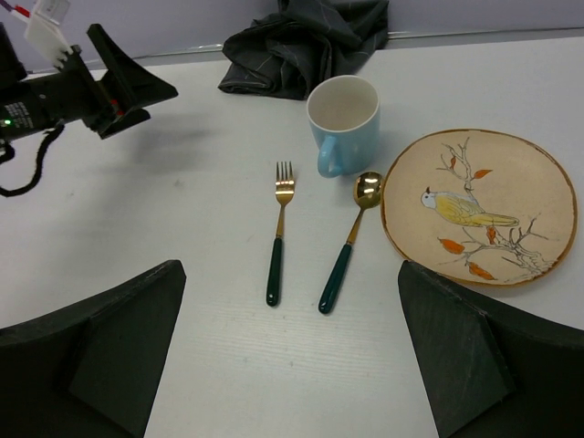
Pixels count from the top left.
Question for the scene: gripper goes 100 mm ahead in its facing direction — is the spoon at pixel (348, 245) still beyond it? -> Yes.
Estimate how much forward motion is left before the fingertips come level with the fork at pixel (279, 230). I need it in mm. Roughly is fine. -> 204 mm.
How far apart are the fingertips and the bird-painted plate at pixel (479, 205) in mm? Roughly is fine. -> 330 mm.
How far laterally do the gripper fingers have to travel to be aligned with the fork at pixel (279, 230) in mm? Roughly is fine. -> Left by 13 mm.
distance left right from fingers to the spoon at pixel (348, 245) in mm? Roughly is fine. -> Right by 68 mm.
